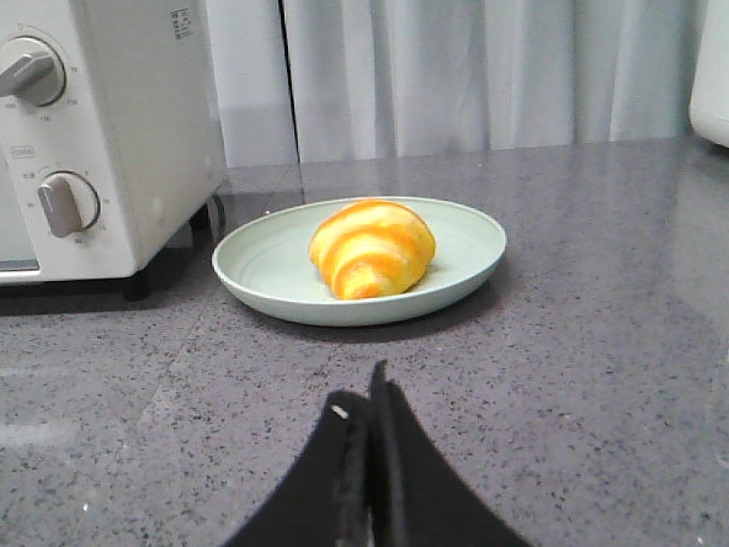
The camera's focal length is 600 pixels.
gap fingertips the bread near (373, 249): 0.251 meters
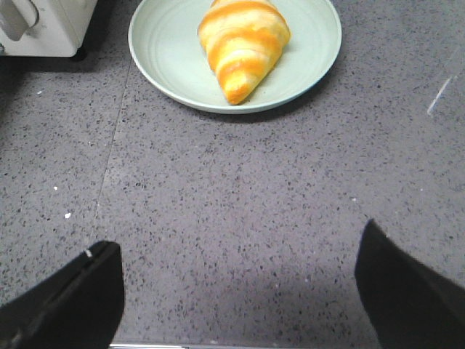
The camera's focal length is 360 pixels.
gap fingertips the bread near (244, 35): 0.236 meters
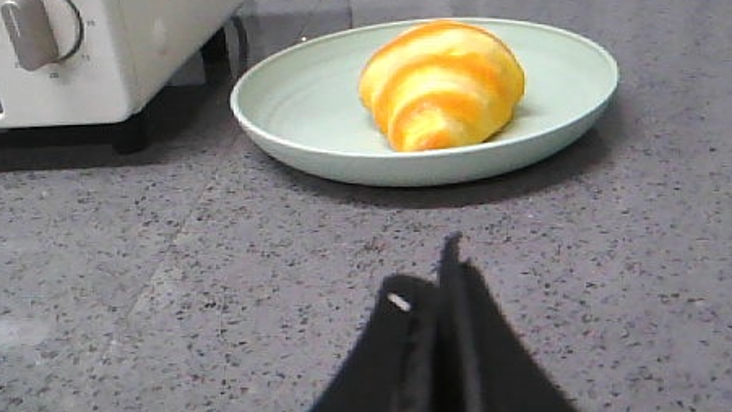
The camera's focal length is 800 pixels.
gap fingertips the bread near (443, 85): 0.253 meters
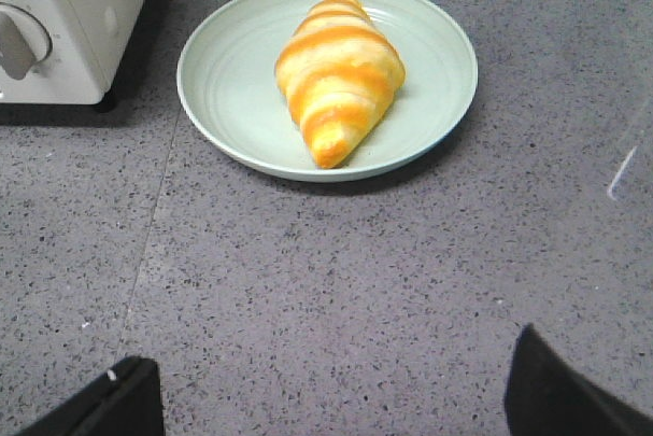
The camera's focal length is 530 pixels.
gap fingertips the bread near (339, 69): 0.247 meters
